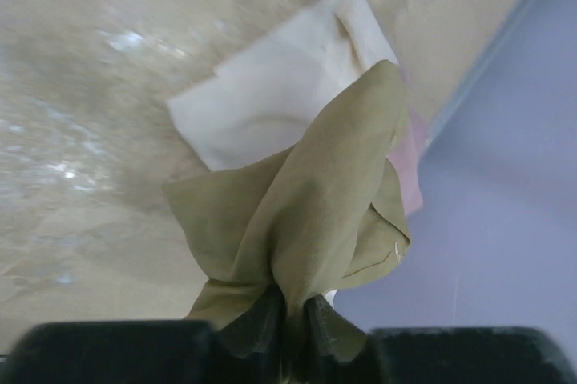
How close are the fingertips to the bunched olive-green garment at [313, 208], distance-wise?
4 cm
